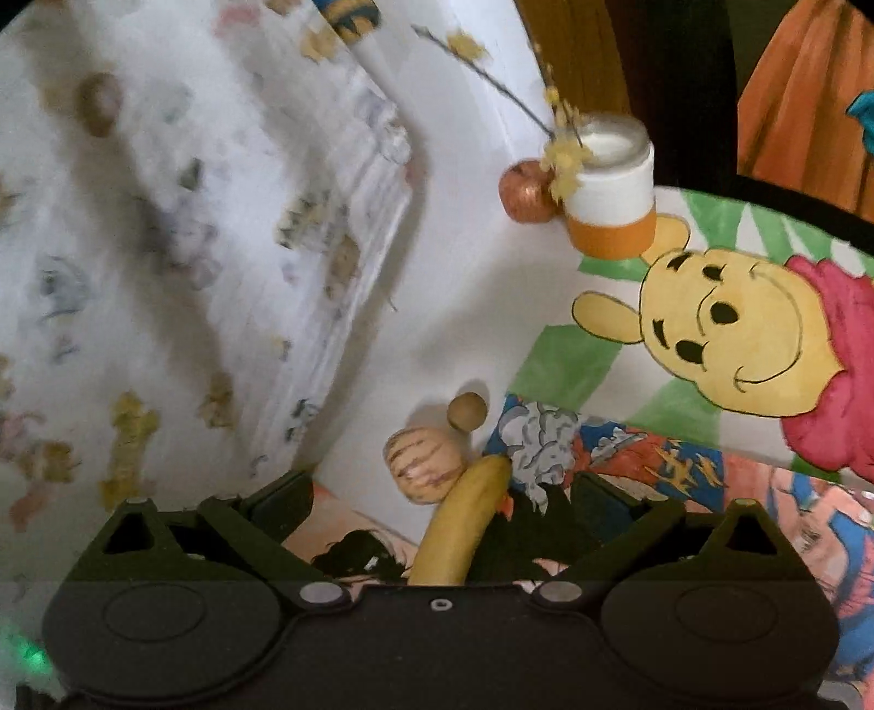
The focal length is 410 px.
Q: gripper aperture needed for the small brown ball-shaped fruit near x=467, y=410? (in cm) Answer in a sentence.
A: To fit around the small brown ball-shaped fruit near x=467, y=410, the fingers should spread 3.0 cm.
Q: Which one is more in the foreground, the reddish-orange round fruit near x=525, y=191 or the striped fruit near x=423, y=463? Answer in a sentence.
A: Between the reddish-orange round fruit near x=525, y=191 and the striped fruit near x=423, y=463, the one that comes first in depth is the striped fruit.
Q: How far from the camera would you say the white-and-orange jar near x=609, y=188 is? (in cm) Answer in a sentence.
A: Along the camera's viewing axis, the white-and-orange jar near x=609, y=188 is 25.5 cm out.
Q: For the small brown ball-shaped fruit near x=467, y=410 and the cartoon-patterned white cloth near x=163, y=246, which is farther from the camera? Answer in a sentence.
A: Of the two, the small brown ball-shaped fruit near x=467, y=410 and the cartoon-patterned white cloth near x=163, y=246, the farther is the small brown ball-shaped fruit.
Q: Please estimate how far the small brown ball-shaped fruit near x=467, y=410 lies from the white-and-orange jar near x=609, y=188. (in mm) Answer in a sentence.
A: In the real scene, the small brown ball-shaped fruit near x=467, y=410 and the white-and-orange jar near x=609, y=188 are separated by 191 mm, point to point.
